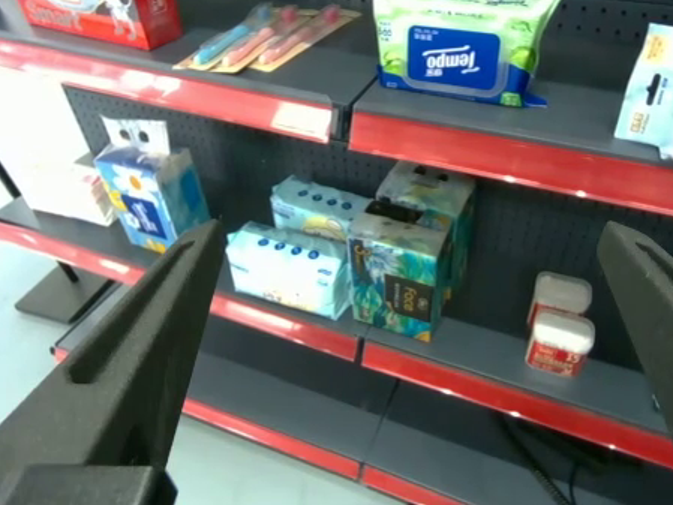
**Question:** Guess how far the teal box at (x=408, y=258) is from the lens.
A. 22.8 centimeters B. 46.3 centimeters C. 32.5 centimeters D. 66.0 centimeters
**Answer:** D

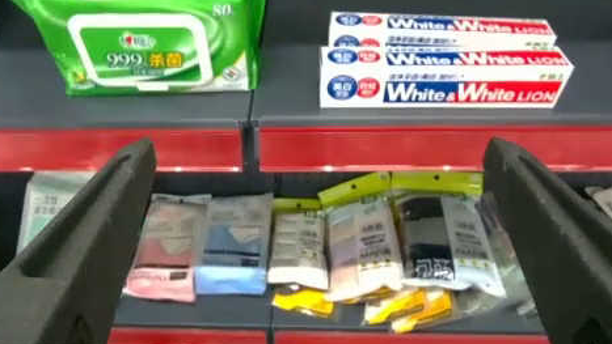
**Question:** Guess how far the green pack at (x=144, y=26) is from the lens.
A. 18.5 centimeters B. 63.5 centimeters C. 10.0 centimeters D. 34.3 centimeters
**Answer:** D

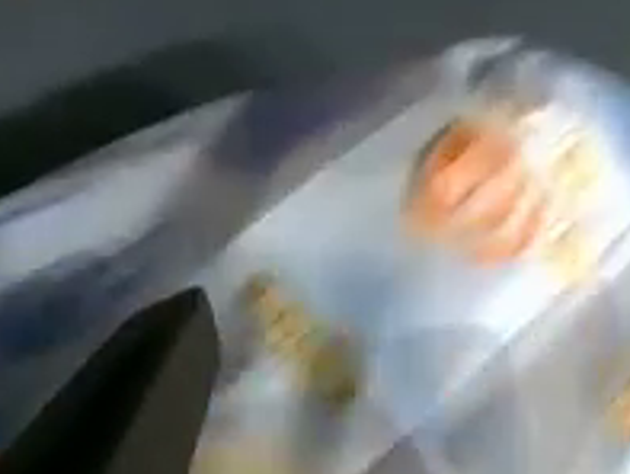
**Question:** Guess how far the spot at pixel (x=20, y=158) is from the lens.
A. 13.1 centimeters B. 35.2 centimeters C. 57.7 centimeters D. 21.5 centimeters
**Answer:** D

